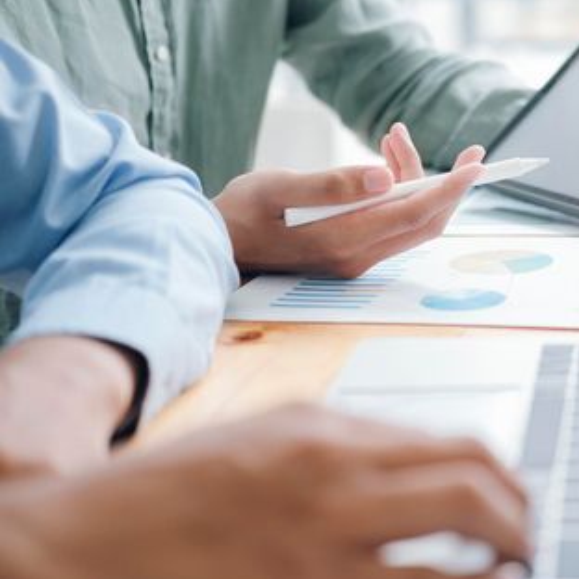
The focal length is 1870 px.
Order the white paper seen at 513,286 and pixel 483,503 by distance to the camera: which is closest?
The nearer one is pixel 483,503.
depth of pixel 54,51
Roughly 1.22 m.
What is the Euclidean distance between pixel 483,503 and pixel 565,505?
I get 0.06 m.
